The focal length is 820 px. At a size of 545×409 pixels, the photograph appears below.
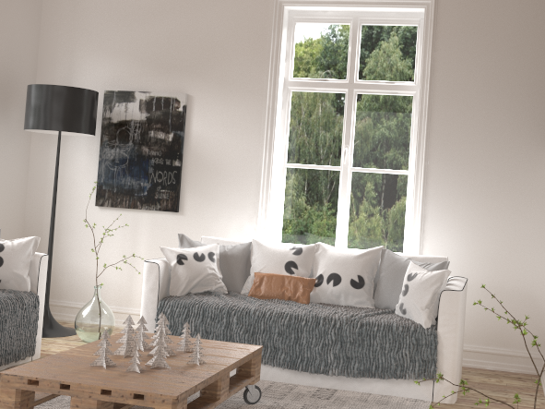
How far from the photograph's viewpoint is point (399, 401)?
459 centimetres

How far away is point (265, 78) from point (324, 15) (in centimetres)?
67

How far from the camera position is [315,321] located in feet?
15.7

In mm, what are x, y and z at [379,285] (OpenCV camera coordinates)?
(673, 509, 5146)

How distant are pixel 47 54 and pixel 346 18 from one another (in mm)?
2421

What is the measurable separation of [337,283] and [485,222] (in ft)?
4.12

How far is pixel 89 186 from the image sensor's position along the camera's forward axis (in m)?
6.49

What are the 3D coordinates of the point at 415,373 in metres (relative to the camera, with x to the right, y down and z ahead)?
(0.80, 0.95, 4.62)

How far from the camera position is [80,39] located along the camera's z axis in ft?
21.4

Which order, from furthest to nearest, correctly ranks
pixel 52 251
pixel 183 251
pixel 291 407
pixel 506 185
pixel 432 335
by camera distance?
pixel 52 251 > pixel 506 185 > pixel 183 251 > pixel 432 335 > pixel 291 407

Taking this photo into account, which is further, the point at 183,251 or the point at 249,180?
the point at 249,180

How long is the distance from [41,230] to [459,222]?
129 inches

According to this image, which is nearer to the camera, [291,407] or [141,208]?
[291,407]

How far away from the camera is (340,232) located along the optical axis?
612cm

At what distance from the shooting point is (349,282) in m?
5.13

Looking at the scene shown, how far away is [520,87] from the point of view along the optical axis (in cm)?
560

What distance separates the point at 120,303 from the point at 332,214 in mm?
1776

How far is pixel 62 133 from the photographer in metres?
6.24

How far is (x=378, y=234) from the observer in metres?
6.08

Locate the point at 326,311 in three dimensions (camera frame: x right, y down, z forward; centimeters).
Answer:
(32, 63, 489)

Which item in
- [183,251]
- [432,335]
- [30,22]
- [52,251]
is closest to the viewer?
[432,335]

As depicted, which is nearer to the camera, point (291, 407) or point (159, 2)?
point (291, 407)

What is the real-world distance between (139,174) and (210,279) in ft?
4.70
